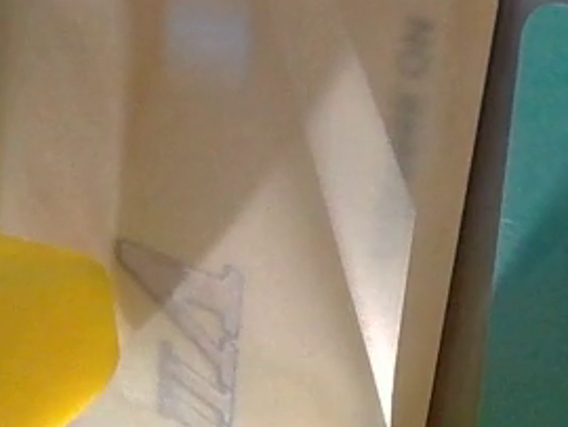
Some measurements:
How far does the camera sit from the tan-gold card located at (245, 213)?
Looks like 8.6 cm.
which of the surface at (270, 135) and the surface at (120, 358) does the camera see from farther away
The surface at (120, 358) is the more distant one.
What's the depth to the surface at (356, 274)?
That's 8.2 cm.
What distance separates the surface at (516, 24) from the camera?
7.4 cm, roughly.
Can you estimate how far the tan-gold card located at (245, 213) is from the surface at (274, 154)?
They're about 0.8 cm apart.
